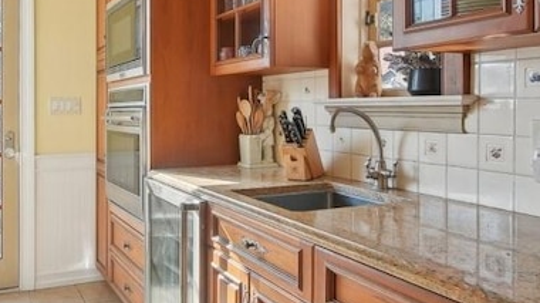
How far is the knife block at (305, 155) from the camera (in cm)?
202.5
